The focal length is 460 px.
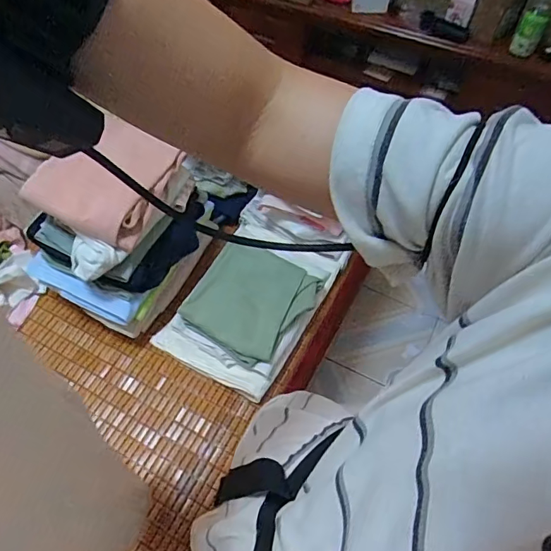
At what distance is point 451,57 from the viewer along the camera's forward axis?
62.39 inches

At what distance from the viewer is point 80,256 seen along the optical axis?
810mm

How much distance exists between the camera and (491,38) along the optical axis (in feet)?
4.744

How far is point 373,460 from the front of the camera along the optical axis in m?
0.268

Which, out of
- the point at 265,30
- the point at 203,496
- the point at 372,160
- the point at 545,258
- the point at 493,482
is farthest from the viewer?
the point at 265,30

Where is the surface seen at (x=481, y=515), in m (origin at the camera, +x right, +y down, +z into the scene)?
(0.082, 0.097, 0.187)

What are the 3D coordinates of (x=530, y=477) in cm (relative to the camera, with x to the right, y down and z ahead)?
(9.7, 7.8, 17.9)

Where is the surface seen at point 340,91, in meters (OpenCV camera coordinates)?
(0.035, -0.102, 0.267)

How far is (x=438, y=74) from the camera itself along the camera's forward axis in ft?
5.225

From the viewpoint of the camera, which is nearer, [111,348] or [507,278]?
[507,278]

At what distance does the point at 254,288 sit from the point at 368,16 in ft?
3.501

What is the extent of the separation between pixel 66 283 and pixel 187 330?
253 mm

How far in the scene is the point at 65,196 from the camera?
767 mm

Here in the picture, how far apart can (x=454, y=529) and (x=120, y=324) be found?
776mm

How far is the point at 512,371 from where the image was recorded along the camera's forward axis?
0.681 feet

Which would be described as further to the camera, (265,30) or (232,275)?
(265,30)

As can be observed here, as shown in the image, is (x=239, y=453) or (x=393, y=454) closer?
(x=393, y=454)

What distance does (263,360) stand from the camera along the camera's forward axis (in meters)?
0.858

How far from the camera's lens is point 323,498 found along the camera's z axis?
306 mm

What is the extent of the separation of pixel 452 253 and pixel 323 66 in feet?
5.749

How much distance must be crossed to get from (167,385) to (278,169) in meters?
0.723

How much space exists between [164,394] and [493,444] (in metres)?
0.773

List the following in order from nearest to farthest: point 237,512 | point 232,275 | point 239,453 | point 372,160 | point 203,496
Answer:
point 372,160 < point 237,512 < point 239,453 < point 203,496 < point 232,275
